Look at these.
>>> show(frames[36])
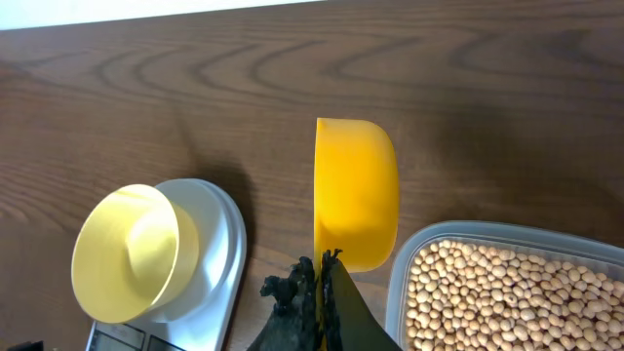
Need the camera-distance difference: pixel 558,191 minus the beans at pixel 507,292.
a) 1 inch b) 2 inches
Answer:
b) 2 inches
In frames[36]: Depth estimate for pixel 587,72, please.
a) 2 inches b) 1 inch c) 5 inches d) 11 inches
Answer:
d) 11 inches
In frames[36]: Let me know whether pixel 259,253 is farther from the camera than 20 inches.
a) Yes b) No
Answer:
b) No
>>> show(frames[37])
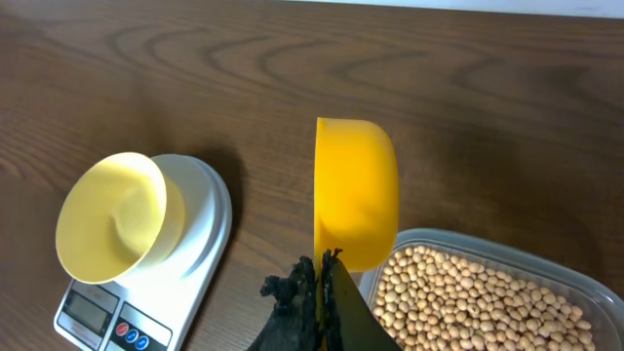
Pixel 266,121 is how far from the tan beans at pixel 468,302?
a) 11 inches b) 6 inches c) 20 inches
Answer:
a) 11 inches
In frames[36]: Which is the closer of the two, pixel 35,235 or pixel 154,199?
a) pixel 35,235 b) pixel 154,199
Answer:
b) pixel 154,199
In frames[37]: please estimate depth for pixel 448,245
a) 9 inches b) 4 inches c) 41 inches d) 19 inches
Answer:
a) 9 inches
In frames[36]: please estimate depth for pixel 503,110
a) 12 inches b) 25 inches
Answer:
a) 12 inches
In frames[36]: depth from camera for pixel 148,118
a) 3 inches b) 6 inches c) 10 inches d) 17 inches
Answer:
d) 17 inches
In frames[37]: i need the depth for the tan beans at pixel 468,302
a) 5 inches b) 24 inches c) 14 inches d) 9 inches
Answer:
d) 9 inches
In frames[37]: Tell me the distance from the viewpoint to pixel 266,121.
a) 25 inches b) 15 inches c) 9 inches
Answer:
b) 15 inches
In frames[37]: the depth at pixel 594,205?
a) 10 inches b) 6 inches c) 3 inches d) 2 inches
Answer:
a) 10 inches
